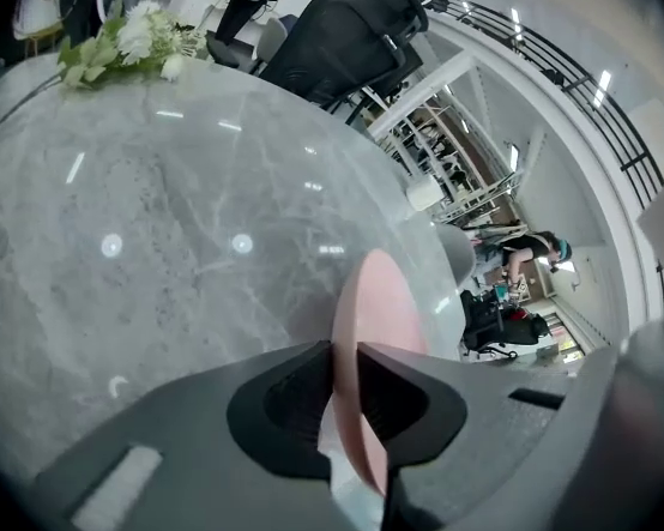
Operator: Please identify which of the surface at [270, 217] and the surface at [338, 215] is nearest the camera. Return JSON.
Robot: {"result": "surface at [270, 217]"}
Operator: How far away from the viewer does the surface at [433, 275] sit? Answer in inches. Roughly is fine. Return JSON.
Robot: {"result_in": 18}
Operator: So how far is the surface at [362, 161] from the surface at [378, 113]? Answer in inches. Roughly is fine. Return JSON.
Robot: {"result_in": 165}
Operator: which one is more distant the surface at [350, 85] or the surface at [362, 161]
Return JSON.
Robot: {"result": "surface at [350, 85]"}
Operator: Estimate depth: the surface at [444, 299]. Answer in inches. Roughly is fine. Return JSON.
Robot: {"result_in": 18}
